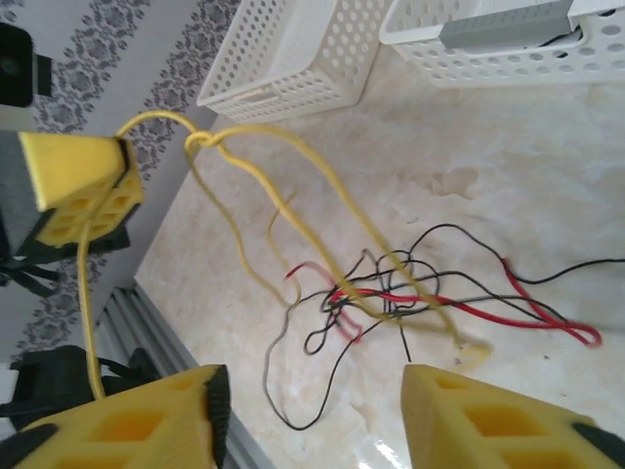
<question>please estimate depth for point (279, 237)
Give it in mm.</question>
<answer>435</answer>
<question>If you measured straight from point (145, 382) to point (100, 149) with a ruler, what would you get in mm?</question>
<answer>408</answer>
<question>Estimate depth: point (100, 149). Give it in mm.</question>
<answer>164</answer>
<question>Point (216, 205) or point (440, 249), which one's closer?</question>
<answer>point (440, 249)</answer>
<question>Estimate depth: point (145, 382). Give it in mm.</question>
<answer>485</answer>
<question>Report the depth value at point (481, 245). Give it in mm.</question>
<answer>271</answer>
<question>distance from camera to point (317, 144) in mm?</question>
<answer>451</answer>
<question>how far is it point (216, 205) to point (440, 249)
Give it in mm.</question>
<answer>366</answer>
